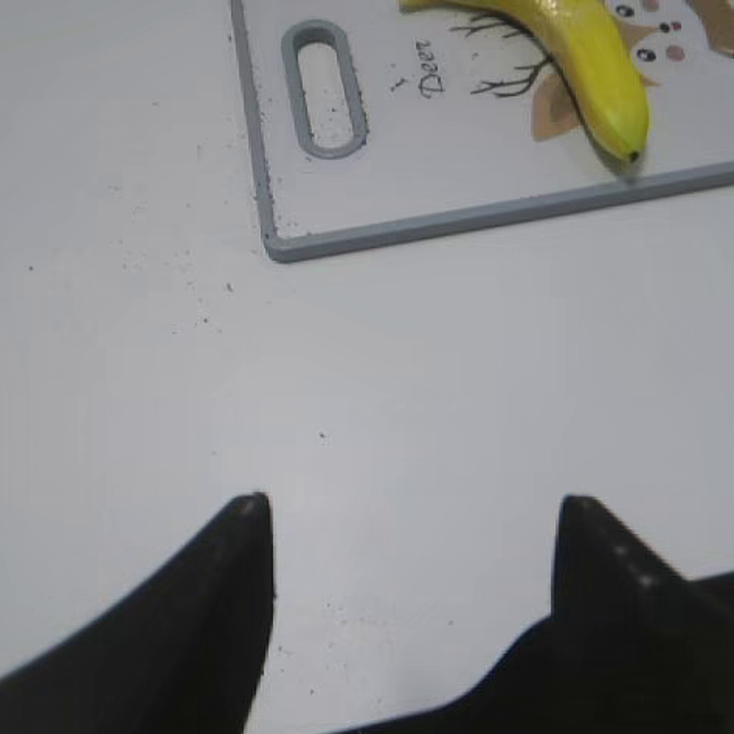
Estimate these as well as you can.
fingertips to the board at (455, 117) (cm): 34.8
